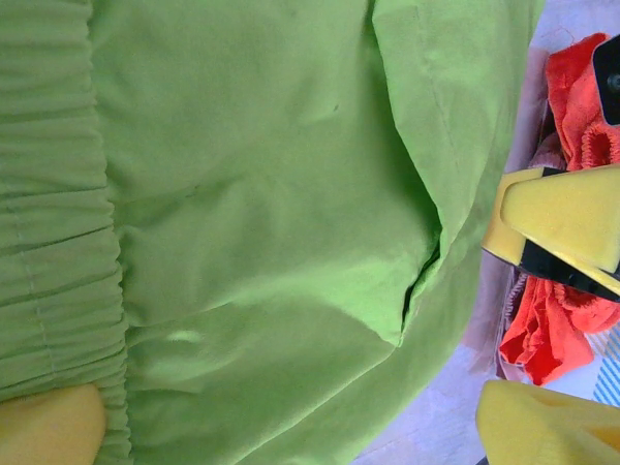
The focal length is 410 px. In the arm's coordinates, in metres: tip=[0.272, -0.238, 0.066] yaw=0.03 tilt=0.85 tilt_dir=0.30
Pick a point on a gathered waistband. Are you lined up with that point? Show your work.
Gathered waistband: pixel (31, 208)
Spot straight below the gripper: (233, 373)
Gap right in the image ~ -0.039 m
Gap up in the image ~ 0.048 m
Image right, in the arm's axes = (cos(yaw), sin(yaw)) = (cos(0.03), sin(0.03)) = (1.000, 0.030)
Image up, in the arm's axes = (-sin(yaw), cos(yaw)) = (-0.030, 1.000)
Move = gap right * image right + gap up * image up = -0.039 * (1.000, 0.030) + 0.048 * (-0.030, 1.000) = (-0.040, 0.047) m
Goal = tip + move = (0.272, -0.238) + (-0.040, 0.047) = (0.232, -0.191) m
Distance to move = sqrt((-0.040)**2 + 0.047**2) = 0.062 m
Lined up (within 0.02 m)? 0.062 >= 0.02, so no
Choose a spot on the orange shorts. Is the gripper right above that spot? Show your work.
Orange shorts: pixel (579, 93)
Spot straight below the gripper: (233, 373)
Gap right in the image ~ 0.357 m
Gap up in the image ~ 0.095 m
Image right, in the arm's axes = (cos(yaw), sin(yaw)) = (cos(0.03), sin(0.03)) = (1.000, 0.030)
Image up, in the arm's axes = (-sin(yaw), cos(yaw)) = (-0.030, 1.000)
Move = gap right * image right + gap up * image up = 0.357 * (1.000, 0.030) + 0.095 * (-0.030, 1.000) = (0.354, 0.106) m
Goal = tip + move = (0.272, -0.238) + (0.354, 0.106) = (0.626, -0.132) m
Distance to move = sqrt(0.354**2 + 0.106**2) = 0.370 m
Lined up (within 0.02 m)? 0.370 >= 0.02, so no
